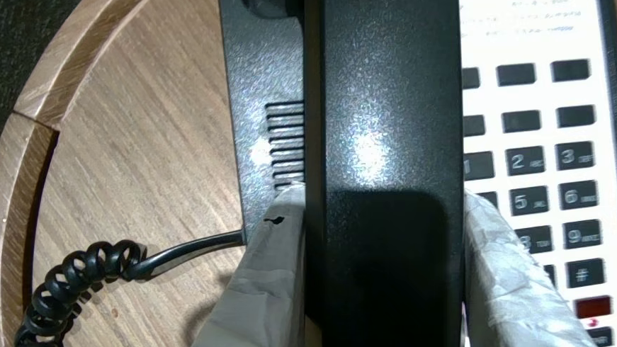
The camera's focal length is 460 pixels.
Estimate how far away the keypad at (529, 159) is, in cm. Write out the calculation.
Real span: about 1.5 cm
Endpoints: (507, 163), (543, 158)
Span in pixels = sqrt((543 - 507)^2 + (163 - 158)^2) = 36 px
Depth = focal length * real span / span in pixels = 460 * 1.5 / 36 = 19.2 cm
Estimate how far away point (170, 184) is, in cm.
21.7
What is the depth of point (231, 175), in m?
0.22
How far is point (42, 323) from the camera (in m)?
0.19
